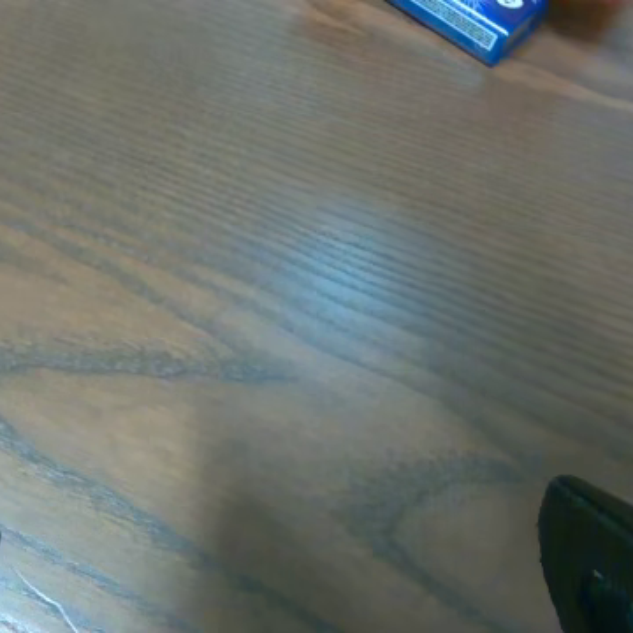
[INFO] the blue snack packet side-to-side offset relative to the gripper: 10.2 cm to the right
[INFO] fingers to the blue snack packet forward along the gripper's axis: 21.6 cm
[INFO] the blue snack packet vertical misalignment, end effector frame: 8.4 cm up
